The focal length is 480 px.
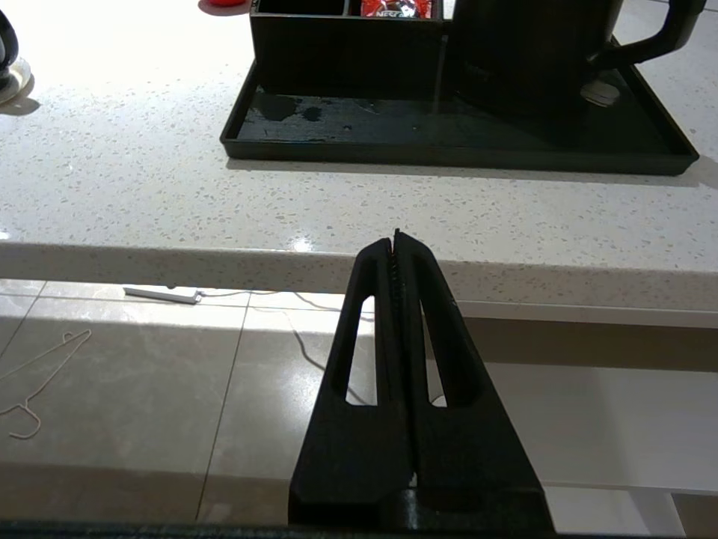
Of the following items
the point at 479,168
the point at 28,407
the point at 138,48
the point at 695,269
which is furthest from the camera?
the point at 28,407

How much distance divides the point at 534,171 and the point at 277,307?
0.94m

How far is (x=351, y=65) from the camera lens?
41.5 centimetres

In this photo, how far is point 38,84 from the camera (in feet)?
1.42

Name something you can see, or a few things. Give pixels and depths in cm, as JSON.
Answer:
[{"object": "black tray", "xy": [457, 147], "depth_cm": 34.6}]

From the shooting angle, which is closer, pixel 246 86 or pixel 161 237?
pixel 161 237

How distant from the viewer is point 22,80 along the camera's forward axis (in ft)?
1.43

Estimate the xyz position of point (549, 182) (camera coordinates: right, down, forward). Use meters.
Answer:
(0.137, -0.063, 0.348)

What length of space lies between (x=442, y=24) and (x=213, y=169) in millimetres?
218

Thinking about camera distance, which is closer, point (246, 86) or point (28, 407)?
point (246, 86)

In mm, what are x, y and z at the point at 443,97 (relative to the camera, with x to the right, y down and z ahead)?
(74, -150, 423)

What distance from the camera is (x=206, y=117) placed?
38.8cm

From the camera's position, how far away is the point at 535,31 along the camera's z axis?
0.36 metres

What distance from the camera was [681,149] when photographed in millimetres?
358

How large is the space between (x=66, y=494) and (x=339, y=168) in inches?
39.30

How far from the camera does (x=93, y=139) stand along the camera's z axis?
373 mm

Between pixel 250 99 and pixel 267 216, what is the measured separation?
0.478 feet

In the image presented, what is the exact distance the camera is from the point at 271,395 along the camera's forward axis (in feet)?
3.55
